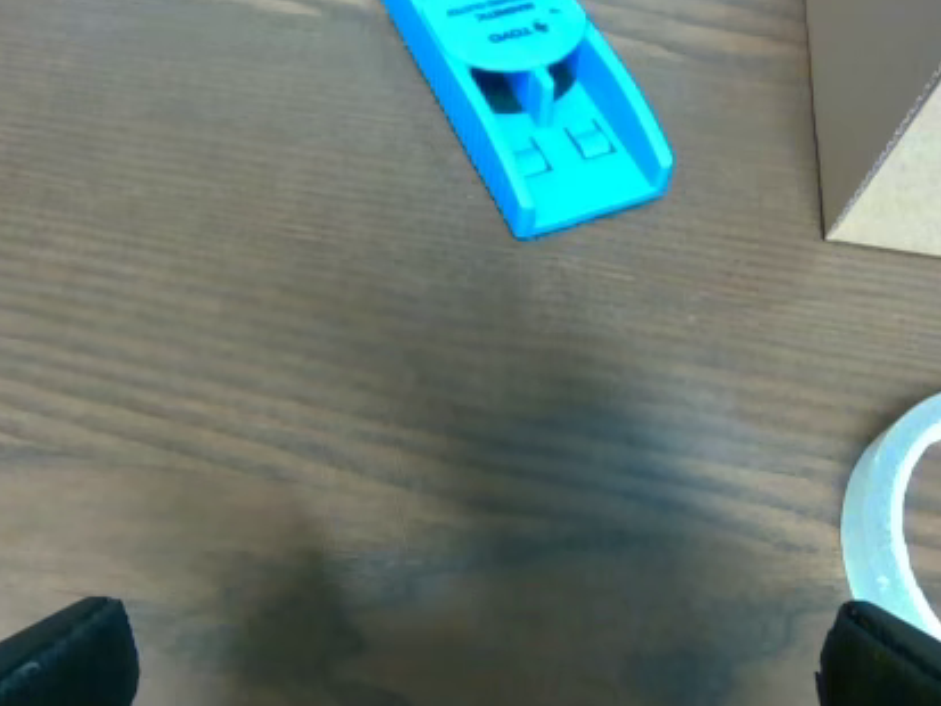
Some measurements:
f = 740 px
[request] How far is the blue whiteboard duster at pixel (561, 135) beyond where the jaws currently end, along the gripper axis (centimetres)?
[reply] 17.5
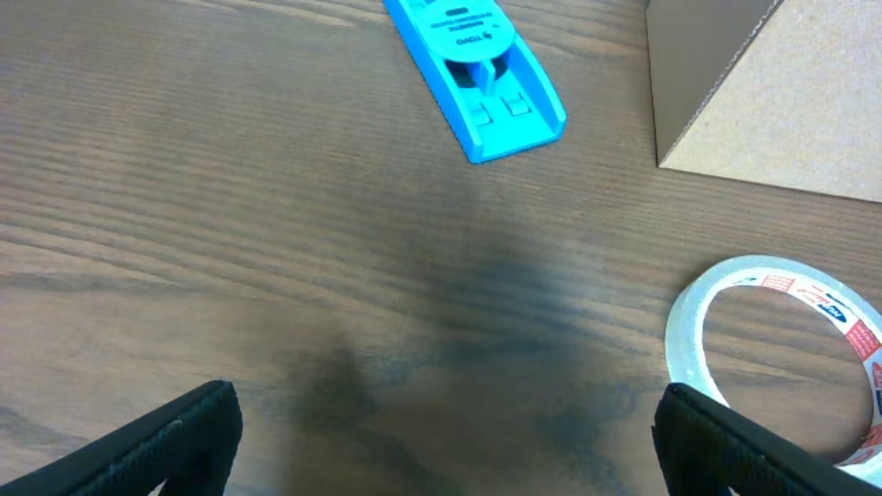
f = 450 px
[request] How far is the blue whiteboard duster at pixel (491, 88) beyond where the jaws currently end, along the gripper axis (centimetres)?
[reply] 17.8
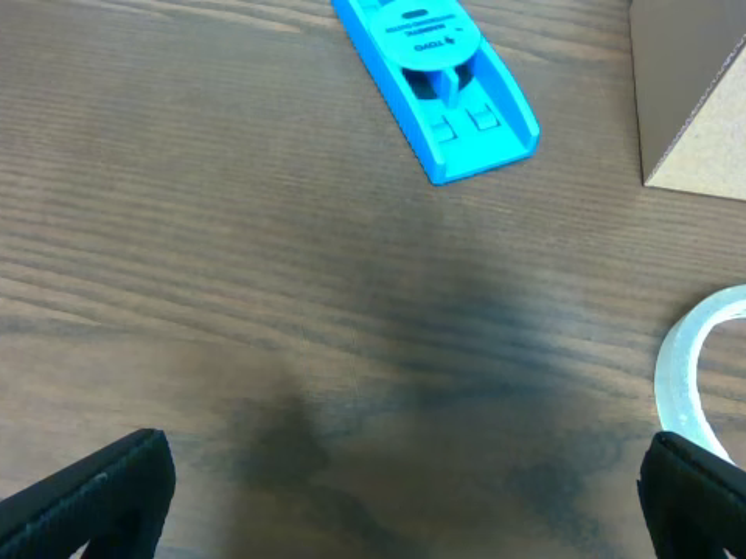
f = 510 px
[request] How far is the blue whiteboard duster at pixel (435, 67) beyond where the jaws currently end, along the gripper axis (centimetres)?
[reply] 17.4
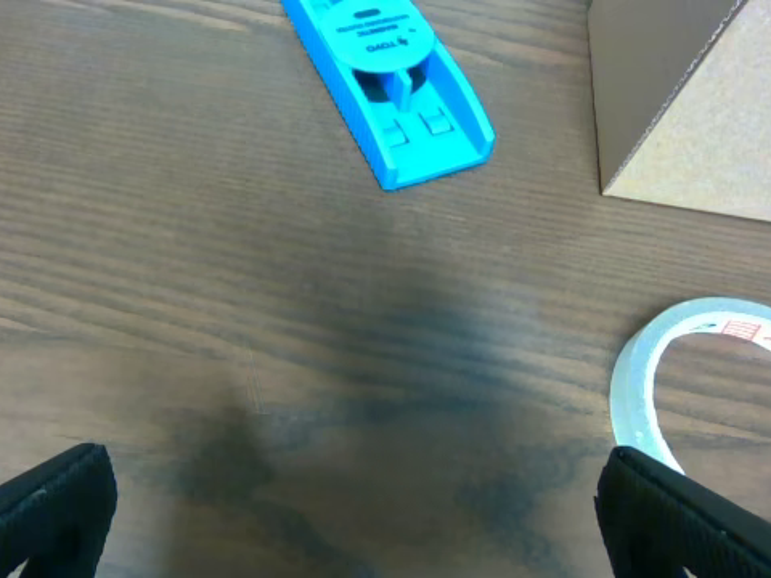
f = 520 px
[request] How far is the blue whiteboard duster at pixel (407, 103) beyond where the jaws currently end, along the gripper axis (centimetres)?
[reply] 17.8
